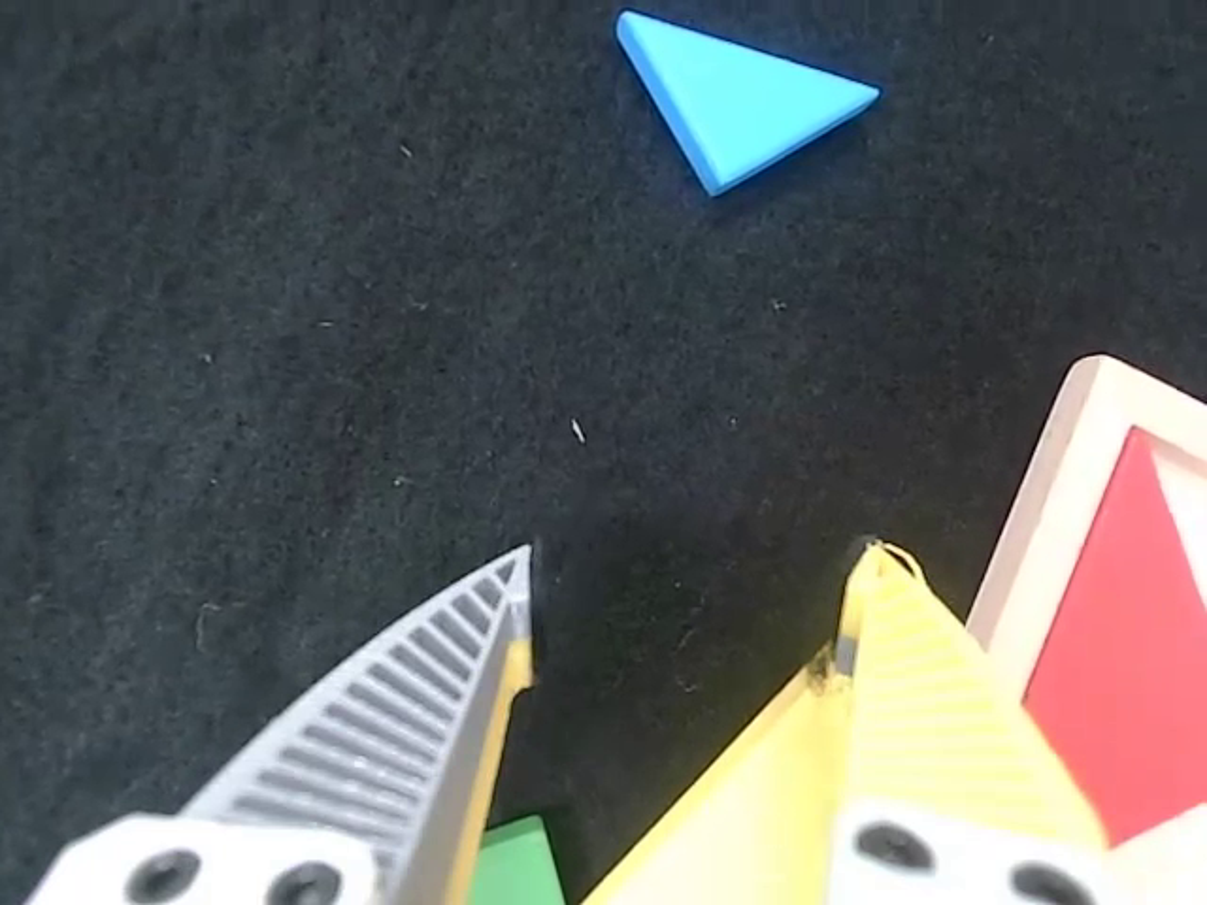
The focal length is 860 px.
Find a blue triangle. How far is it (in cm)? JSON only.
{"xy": [747, 106], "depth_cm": 14.7}
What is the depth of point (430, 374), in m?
0.146
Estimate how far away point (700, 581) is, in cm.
15.0
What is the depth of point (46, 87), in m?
0.141
